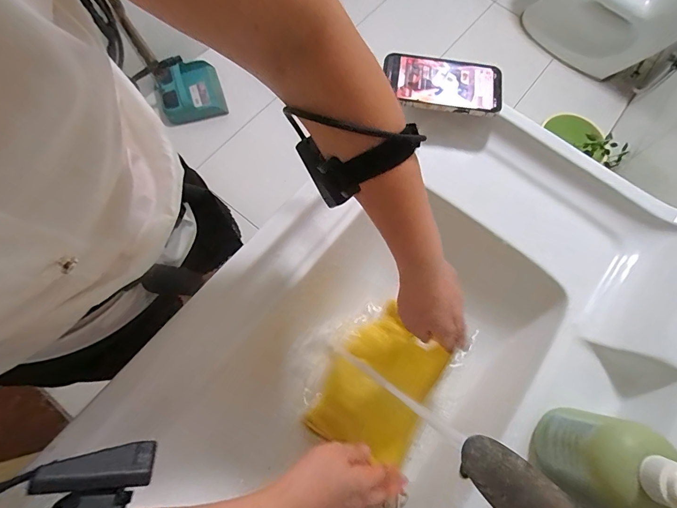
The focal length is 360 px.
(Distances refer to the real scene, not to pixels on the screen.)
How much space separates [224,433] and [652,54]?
1737mm

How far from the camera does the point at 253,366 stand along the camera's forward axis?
0.473 m

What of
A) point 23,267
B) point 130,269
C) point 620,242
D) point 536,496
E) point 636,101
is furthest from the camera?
point 636,101

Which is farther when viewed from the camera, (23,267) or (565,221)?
(565,221)

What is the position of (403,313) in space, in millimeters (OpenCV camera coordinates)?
(66, 59, 365)

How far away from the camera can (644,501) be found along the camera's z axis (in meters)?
0.256

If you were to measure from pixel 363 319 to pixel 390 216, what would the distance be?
0.264m

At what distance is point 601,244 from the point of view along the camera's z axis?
0.447 meters

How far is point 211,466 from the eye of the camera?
0.428m

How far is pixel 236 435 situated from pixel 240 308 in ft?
0.498

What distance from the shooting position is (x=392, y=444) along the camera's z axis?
452mm

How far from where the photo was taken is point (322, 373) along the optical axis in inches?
20.49

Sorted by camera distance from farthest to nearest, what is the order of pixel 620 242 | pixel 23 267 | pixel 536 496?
pixel 620 242, pixel 536 496, pixel 23 267

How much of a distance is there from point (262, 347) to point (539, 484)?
1.079 ft

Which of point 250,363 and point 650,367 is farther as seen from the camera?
point 250,363

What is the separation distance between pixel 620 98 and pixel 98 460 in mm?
1883

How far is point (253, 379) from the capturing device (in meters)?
0.474

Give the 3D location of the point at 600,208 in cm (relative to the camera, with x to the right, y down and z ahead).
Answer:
(34.4, -6.0, 44.8)

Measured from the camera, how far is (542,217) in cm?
47.9

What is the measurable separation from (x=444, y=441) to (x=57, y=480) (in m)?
0.418

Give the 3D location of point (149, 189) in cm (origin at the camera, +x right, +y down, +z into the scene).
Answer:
(-18.0, -6.3, 36.3)

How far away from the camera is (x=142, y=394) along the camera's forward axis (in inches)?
15.84
